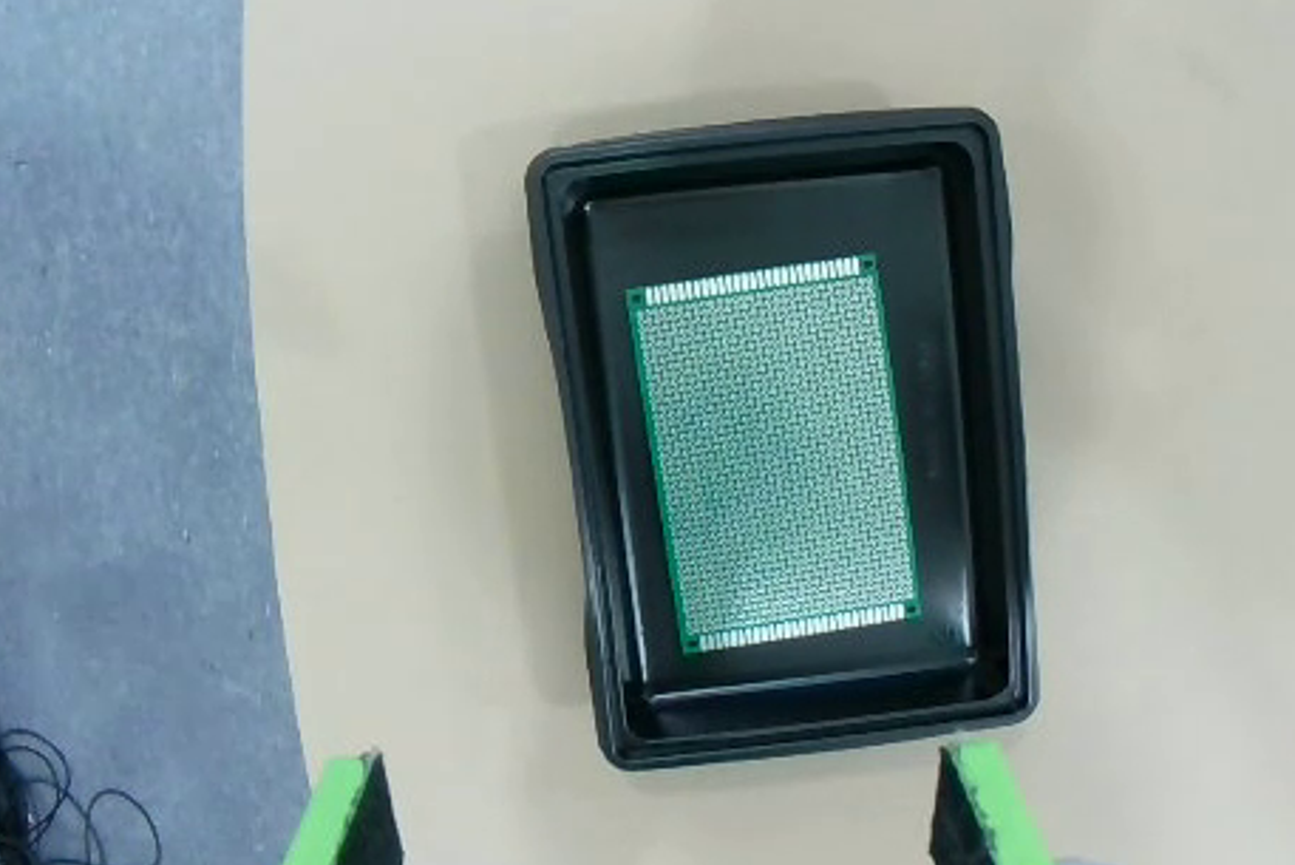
Q1. If you stretched a string from the pale green board located at (769, 458) straight to the black tray located at (582, 475), how long would it be?
A. 10.4 cm B. 4.0 cm C. 2.5 cm D. 6.4 cm
A1. D. 6.4 cm

Q2. Please work out how wide the black tray located at (582, 475) is.
A. 13.5 cm B. 24.5 cm
A2. A. 13.5 cm

Q3. Does a 10 cm opening suffice to grasp the pale green board located at (769, 458) across its width?
A. Yes B. No
A3. A. Yes

Q4. How far off is the black tray located at (582, 475) from whoever took this picture?
A. 117.0 cm B. 29.4 cm C. 58.7 cm D. 14.7 cm
A4. B. 29.4 cm

Q5. Which would measure longer end to end, the black tray located at (582, 475) or the pale green board located at (769, 458)?
A. the black tray B. the pale green board
A5. A. the black tray

Q6. How far into the scene is the pale green board located at (769, 458), counting from the camera?
A. 32.4 cm B. 64.1 cm
A6. A. 32.4 cm

